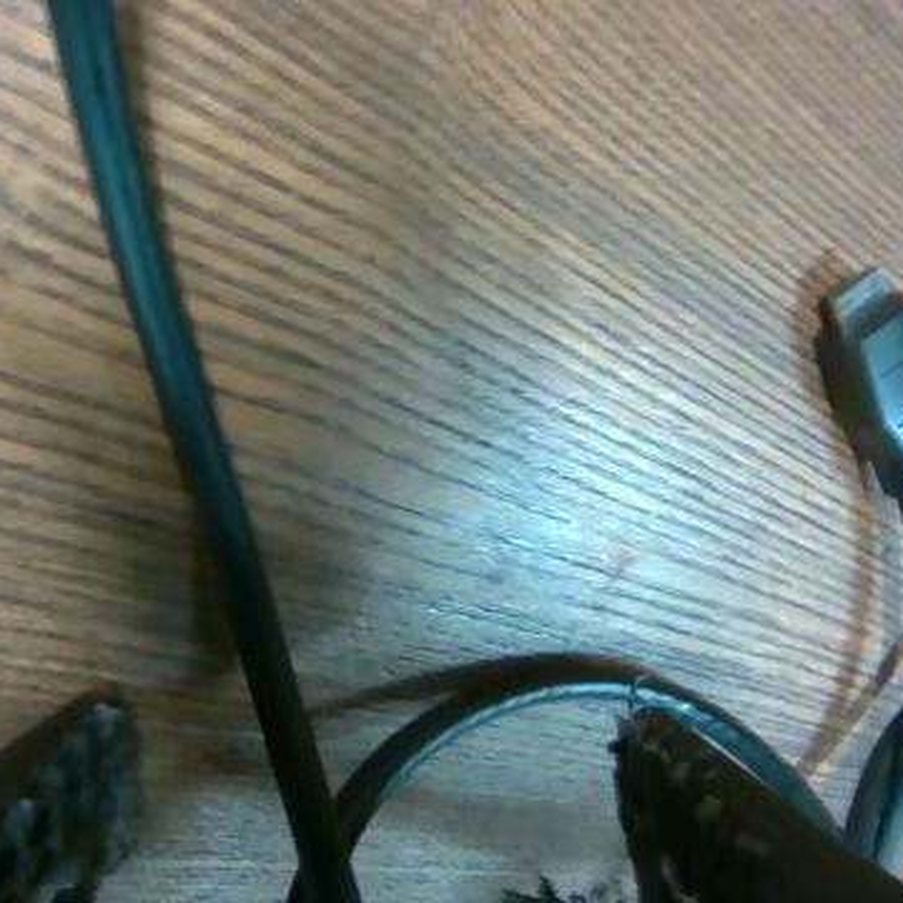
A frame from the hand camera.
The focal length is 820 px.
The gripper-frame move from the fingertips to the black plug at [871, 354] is 8.4 cm right, 2.7 cm up and 6.0 cm forward.
